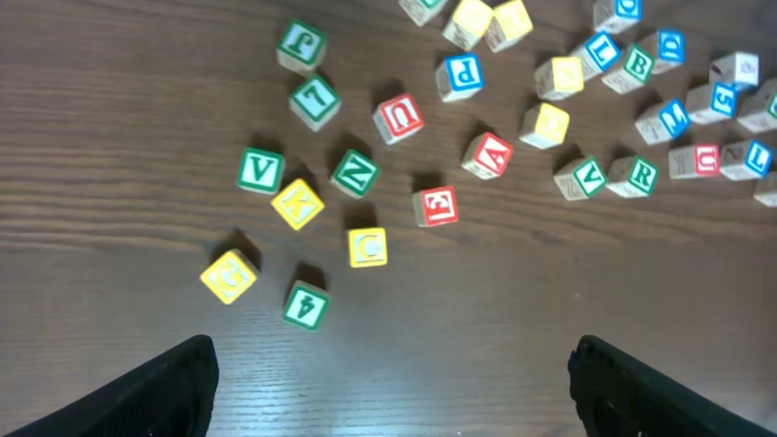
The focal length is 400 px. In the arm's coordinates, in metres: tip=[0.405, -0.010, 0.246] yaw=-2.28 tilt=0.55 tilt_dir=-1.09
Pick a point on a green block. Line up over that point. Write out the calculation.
Green block: at (355, 176)
Spot straight below the gripper: (323, 272)
Offset right in the picture ≈ 0.022 m
Offset up in the picture ≈ 0.079 m
Picture right, in the arm's axes = (cos(yaw), sin(yaw)) = (cos(-2.28), sin(-2.28)) = (-0.651, -0.759)
Picture up, in the arm's axes = (-sin(yaw), cos(yaw)) = (0.759, -0.651)
Move = offset right × picture right + offset up × picture up = 0.022 × (-0.651, -0.759) + 0.079 × (0.759, -0.651) = (0.046, -0.068) m
New position = tip + move = (0.405, -0.010) + (0.046, -0.068) = (0.451, -0.078) m
Distance to move = √(0.046² + (-0.068)²) = 0.082 m
Lined up before moving (within 0.02 m)? 0.082 ≥ 0.02, so no
